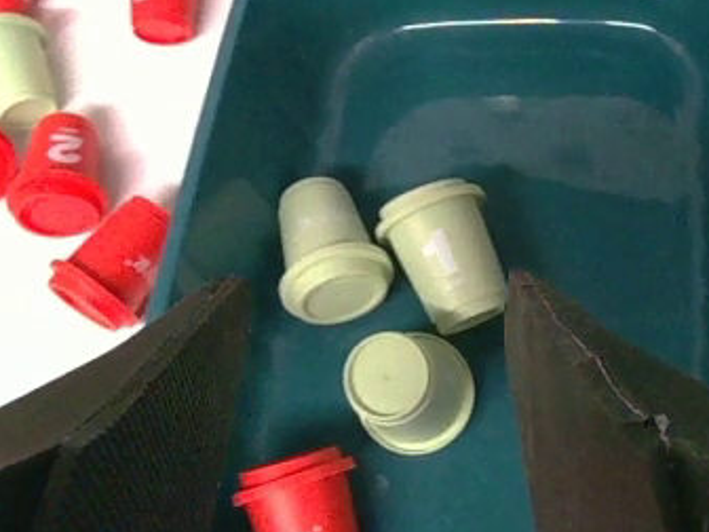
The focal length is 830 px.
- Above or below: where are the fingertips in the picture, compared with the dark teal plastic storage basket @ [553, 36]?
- Below
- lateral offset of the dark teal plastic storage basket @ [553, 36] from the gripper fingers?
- Right: 0.07 meters
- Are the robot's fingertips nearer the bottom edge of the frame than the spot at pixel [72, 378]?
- No
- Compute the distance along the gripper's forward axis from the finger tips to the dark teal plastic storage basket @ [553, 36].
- 0.16 meters
